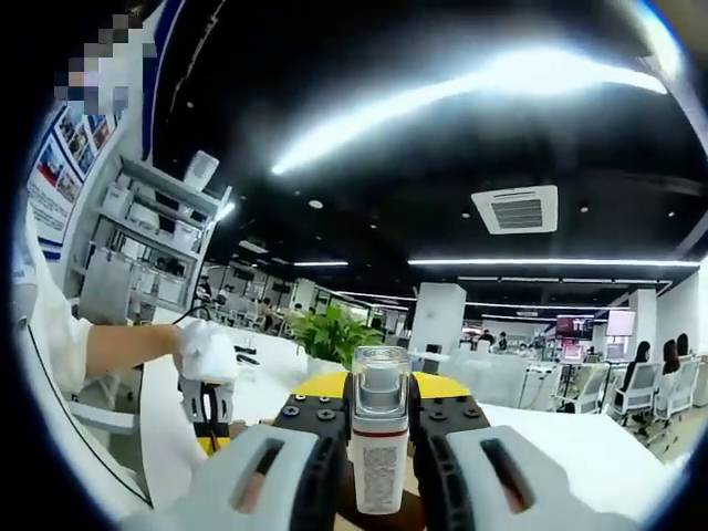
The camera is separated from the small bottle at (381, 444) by 0.089 m.
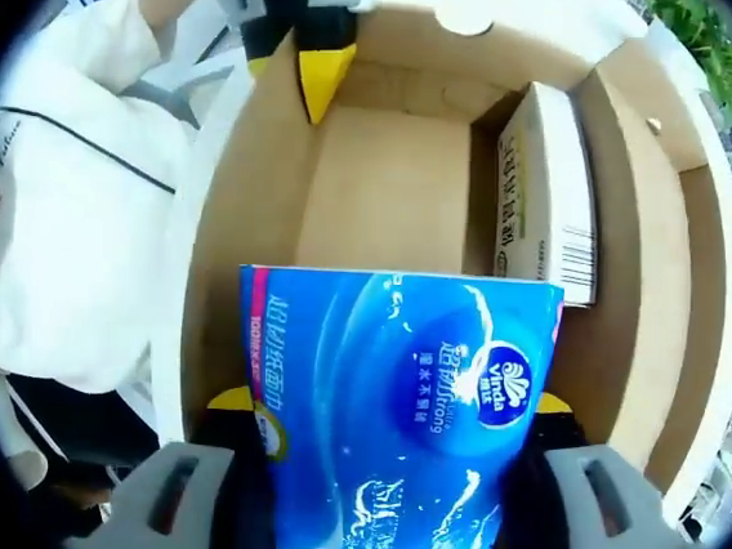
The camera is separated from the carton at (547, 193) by 0.094 m.
